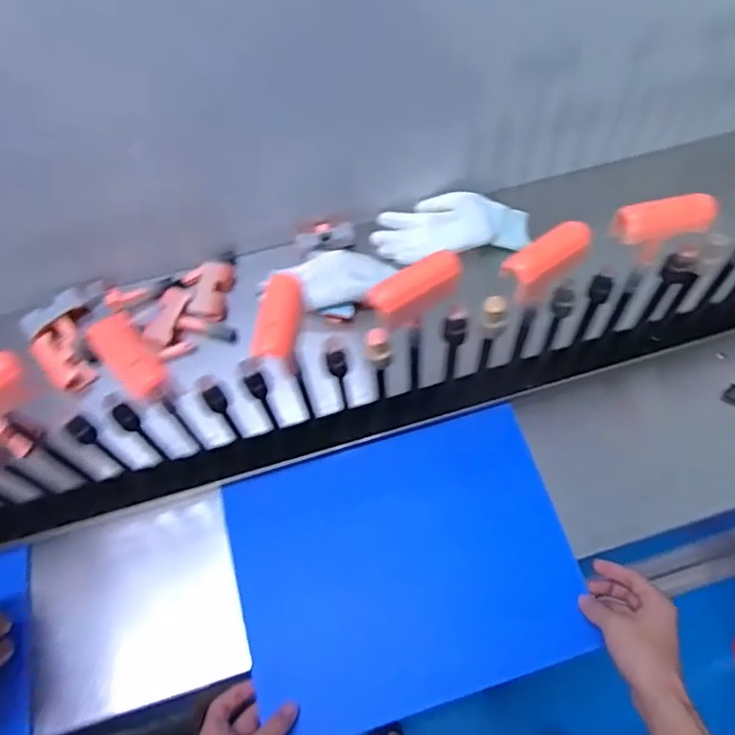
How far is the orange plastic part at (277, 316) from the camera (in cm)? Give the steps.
Edges: (287, 272), (270, 358)
Physical span ~ 6.9 cm
Apparent span = sqrt((287 - 270)**2 + (358 - 272)**2) = 88 px
Focal length ~ 620 px
Depth = focal length * physical span / apparent span = 620 * 6.9 / 88 = 48.6 cm
